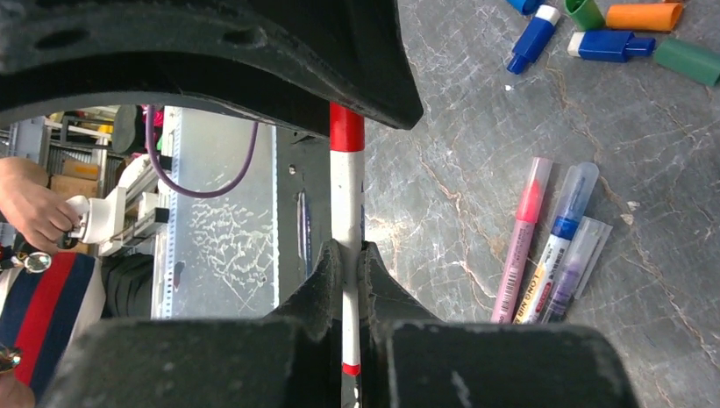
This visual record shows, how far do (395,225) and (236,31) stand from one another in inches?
9.58

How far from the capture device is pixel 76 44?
0.210ft

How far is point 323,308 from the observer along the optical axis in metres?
0.083

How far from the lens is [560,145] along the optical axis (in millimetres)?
225

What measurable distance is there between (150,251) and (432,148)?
2.688 ft

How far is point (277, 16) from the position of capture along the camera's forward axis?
0.082 metres

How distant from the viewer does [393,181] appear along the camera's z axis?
31.9 centimetres

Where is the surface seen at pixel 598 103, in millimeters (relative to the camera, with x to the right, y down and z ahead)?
(135, -56, 213)

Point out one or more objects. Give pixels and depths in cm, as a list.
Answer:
- person (32,302): 79.1 cm

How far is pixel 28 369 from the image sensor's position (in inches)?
29.39

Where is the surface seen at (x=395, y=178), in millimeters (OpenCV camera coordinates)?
(30, -21, 317)

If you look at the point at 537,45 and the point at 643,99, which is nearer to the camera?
the point at 643,99

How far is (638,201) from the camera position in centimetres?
19.4

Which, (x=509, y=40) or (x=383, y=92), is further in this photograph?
(x=509, y=40)

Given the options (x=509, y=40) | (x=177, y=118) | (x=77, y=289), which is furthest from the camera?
(x=77, y=289)

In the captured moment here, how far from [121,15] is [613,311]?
0.766 feet

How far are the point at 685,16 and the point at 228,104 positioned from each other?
0.225 m

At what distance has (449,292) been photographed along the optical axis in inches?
10.49
